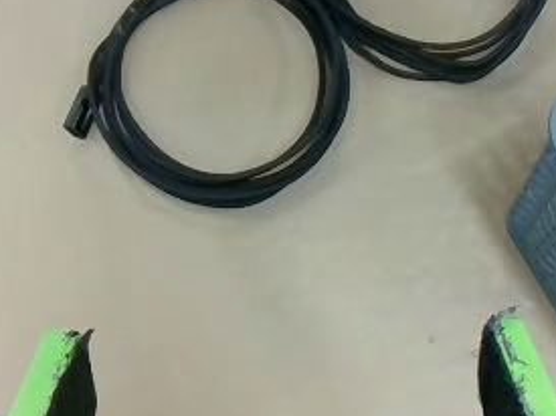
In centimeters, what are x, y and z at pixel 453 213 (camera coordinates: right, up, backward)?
(10.4, -0.4, -42.5)

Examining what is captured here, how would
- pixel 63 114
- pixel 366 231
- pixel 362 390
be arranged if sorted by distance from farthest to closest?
pixel 63 114 > pixel 366 231 > pixel 362 390

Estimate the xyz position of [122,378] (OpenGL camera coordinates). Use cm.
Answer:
(-8.7, -9.8, -40.3)

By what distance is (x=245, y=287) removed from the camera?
0.417 meters

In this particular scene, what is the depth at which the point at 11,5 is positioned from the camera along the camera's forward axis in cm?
48.3

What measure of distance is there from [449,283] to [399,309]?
33mm

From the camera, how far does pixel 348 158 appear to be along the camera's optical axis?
43.8cm

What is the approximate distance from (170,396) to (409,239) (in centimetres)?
16.3

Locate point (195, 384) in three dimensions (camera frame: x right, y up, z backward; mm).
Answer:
(-46, -99, -401)

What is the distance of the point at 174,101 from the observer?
17.85 inches

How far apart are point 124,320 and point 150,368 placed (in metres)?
0.032

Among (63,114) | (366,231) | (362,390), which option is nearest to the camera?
(362,390)

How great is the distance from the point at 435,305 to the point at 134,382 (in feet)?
0.575

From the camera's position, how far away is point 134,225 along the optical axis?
1.411ft

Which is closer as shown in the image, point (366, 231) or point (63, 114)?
point (366, 231)

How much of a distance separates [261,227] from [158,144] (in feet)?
0.272

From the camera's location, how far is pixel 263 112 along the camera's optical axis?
44.9 centimetres

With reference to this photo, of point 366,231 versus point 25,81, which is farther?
point 25,81

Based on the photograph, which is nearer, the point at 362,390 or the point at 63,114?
the point at 362,390

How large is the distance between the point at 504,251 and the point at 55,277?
265 millimetres

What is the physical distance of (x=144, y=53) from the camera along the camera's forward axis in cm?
46.5

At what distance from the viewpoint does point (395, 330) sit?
40.6 centimetres

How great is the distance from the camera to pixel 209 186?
0.423m
